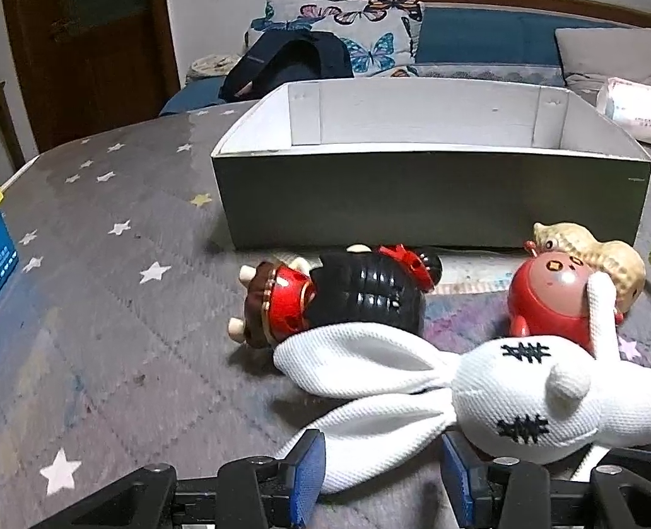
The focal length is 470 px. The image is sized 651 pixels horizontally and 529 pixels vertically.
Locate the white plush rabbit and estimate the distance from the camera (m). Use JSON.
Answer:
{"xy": [544, 396], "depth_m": 0.143}

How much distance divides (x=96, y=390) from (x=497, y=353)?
20.6 centimetres

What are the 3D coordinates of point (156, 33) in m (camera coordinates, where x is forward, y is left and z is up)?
(1.888, 0.803, 1.085)

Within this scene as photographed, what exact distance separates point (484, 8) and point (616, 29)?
62.0cm

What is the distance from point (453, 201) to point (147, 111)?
234.1cm

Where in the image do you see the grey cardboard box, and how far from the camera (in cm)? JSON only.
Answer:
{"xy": [432, 199], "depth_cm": 27.9}

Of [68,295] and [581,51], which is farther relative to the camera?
[581,51]

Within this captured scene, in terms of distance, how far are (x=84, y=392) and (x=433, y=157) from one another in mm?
238

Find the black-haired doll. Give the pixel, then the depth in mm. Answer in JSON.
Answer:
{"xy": [350, 295], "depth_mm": 197}

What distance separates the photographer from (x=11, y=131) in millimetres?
2038

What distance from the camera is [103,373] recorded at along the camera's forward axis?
0.793 ft

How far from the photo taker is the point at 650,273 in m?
0.258

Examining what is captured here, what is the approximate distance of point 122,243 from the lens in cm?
36.2

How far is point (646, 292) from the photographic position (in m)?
0.244

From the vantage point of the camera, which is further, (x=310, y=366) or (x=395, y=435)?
(x=310, y=366)

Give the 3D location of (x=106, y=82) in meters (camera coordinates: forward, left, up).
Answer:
(2.144, 1.162, 0.975)

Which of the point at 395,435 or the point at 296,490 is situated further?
the point at 395,435

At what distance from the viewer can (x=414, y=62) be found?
1.699m

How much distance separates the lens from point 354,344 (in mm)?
183

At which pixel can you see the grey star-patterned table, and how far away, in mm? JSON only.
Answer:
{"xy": [85, 326], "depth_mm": 279}

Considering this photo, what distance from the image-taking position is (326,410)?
0.206 m
